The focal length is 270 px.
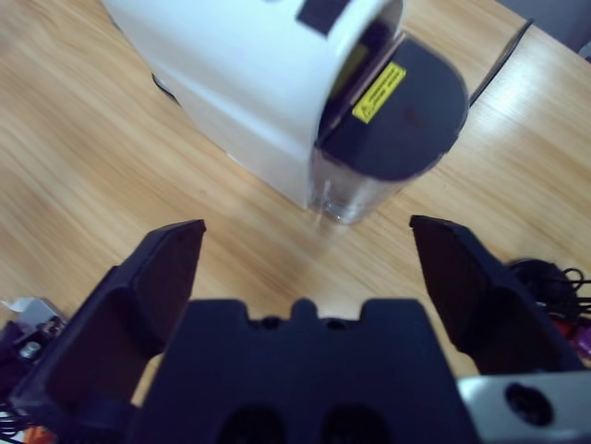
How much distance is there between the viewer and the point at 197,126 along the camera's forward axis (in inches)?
13.82

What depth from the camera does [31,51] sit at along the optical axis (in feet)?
1.210

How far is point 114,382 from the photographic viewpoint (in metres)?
0.068

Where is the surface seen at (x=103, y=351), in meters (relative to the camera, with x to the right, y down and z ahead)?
(-0.048, 0.028, 0.065)

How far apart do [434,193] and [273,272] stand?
21.9 centimetres

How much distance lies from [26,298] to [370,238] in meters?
0.411

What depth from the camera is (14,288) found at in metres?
0.317

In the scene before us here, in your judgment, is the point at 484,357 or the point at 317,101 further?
the point at 317,101

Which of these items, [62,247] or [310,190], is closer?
[310,190]

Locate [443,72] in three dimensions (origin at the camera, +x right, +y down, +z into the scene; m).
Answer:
(0.092, -0.107, 0.179)

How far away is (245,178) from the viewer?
0.341 m

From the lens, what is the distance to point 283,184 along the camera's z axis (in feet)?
0.945

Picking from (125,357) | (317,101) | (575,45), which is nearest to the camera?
(125,357)

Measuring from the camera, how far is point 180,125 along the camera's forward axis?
35.1cm

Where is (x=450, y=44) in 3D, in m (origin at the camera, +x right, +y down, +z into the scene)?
(0.201, -0.260, 0.370)

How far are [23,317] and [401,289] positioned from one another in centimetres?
43.7

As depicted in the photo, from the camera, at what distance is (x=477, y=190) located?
0.339 meters

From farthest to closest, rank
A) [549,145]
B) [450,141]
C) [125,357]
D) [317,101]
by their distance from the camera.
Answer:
[549,145], [450,141], [317,101], [125,357]

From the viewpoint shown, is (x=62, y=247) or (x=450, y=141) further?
(x=62, y=247)

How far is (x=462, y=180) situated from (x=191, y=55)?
0.320 meters

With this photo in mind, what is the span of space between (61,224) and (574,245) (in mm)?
629

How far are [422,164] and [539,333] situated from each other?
0.129 metres

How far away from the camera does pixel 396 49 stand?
0.181 metres
